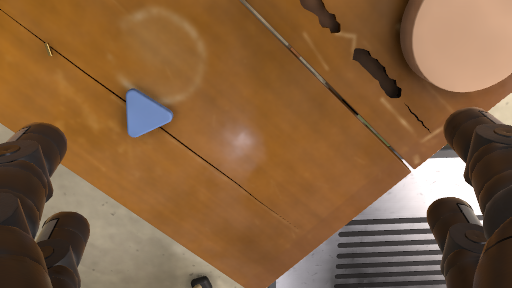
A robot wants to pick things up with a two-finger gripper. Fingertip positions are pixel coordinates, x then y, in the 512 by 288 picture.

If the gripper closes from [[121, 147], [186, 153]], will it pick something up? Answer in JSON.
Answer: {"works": false, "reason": "misses"}

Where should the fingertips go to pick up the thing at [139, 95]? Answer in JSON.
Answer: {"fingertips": [[105, 117], [194, 109]]}

